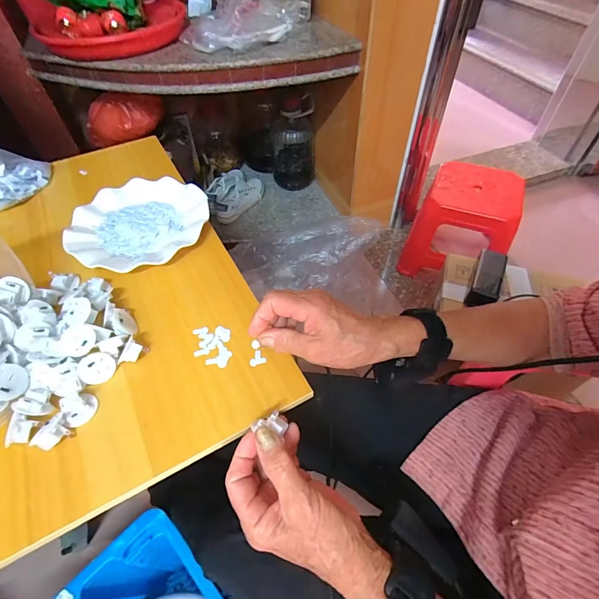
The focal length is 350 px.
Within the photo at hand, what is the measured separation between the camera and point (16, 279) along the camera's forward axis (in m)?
0.383

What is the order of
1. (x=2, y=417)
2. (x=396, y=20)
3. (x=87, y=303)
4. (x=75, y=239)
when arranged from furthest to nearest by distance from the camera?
(x=396, y=20) → (x=75, y=239) → (x=87, y=303) → (x=2, y=417)

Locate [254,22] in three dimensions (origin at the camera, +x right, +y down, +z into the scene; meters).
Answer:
(-0.104, -0.640, 0.807)

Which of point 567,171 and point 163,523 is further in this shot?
point 567,171

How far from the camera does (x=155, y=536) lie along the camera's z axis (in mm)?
487

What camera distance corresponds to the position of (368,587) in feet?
0.839

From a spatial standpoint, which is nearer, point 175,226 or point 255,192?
point 175,226

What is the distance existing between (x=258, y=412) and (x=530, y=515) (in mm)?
253

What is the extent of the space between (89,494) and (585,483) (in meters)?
0.408

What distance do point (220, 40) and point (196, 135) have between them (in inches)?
25.87

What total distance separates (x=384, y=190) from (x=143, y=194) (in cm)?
89.3

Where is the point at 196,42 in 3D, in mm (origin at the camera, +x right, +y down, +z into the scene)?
(-249, -618, 841)

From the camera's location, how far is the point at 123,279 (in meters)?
0.443

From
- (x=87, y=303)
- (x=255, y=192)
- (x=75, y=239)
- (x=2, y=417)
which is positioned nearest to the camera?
(x=2, y=417)

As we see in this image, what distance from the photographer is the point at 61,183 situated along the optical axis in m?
0.588

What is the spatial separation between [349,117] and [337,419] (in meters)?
1.073

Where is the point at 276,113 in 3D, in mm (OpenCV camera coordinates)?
(-84, -682, 1278)

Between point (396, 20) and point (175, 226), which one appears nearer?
point (175, 226)

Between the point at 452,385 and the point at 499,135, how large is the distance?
5.433 ft

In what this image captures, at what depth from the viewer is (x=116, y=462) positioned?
0.308 m

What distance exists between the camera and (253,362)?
0.367 m

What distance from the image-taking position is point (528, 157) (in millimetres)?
1465

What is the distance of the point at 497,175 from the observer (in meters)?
0.994
